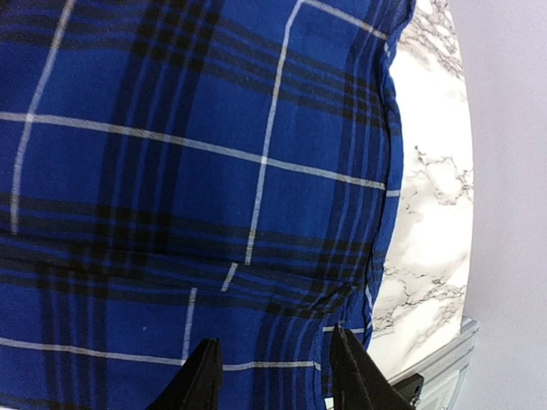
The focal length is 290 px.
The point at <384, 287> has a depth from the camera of 204 mm.
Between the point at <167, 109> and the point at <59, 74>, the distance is 58 mm.
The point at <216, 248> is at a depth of 150 mm.
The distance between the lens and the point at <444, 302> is 242 mm.
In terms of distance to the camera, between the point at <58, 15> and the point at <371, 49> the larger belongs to the point at <371, 49>.
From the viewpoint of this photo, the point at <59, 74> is 105 mm away.
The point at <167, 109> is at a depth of 132 mm.
